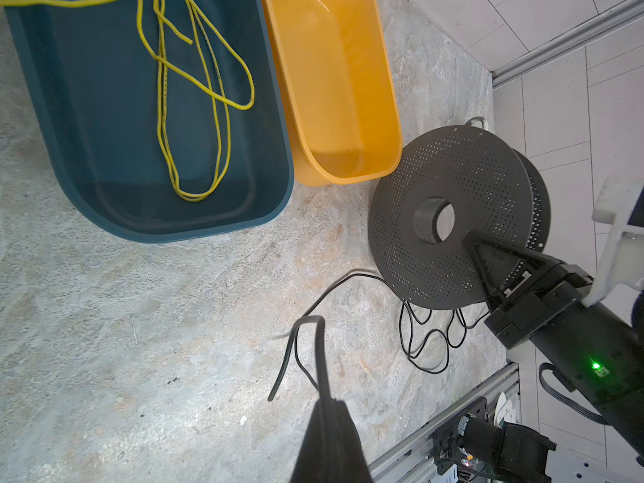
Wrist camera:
**What's the as-the-crow-flies distance from the spot at pixel (x=421, y=120) to the spot at pixel (x=360, y=382) (meters)?**
Measured in 3D, the distance from the spot at pixel (x=421, y=120) to the spot at pixel (x=360, y=382) is 0.437m.

**Depth estimate for the spot at pixel (x=414, y=443), please. (in meters)**
The spot at pixel (x=414, y=443) is at a depth of 0.429m.

**What is the distance between the camera and the spot at pixel (x=169, y=206) (meters)?**
The estimated depth of the spot at pixel (x=169, y=206) from the camera is 0.247m.

**Estimate how far the spot at pixel (x=414, y=443) lies from the spot at pixel (x=169, y=206) in the physical scene. (in meters)**
The distance separating the spot at pixel (x=169, y=206) and the spot at pixel (x=414, y=443) is roughly 0.486m.

